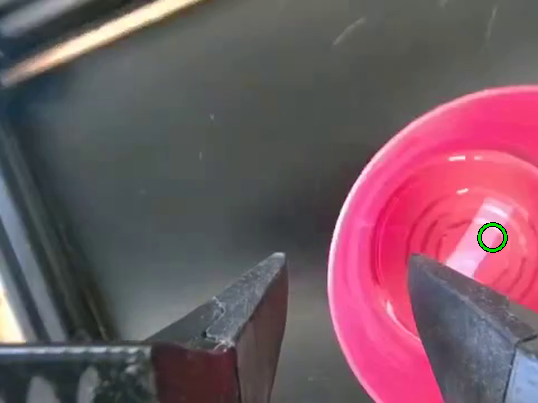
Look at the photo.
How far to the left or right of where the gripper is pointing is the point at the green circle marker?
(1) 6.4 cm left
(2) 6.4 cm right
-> (2)
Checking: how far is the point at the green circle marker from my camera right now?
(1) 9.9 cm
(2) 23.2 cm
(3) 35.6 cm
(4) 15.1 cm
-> (4)
